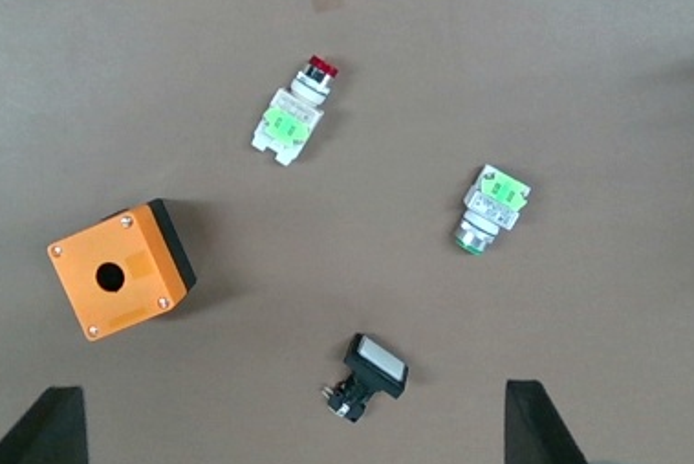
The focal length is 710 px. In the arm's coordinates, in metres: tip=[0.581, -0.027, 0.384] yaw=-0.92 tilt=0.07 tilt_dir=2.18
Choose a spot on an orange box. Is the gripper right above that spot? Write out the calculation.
Orange box: pixel (125, 270)
Where the gripper would land: (368, 167)
Offset right in the picture ≈ -0.172 m
Offset up in the picture ≈ -0.063 m
Picture right, in the arm's axes = (cos(yaw), sin(yaw)) = (cos(-0.92), sin(-0.92)) = (0.606, -0.796)
Picture up, in the arm's axes = (-sin(yaw), cos(yaw)) = (0.796, 0.606)
Move = offset right × picture right + offset up × picture up = -0.172 × (0.606, -0.796) + (-0.063) × (0.796, 0.606) = (-0.154, 0.099) m
Target = tip + move = (0.581, -0.027) + (-0.154, 0.099) = (0.427, 0.072) m
Distance to move = √((-0.154)² + 0.099²) = 0.183 m
Lined up (within 0.02 m)? 0.183 ≥ 0.02, so no
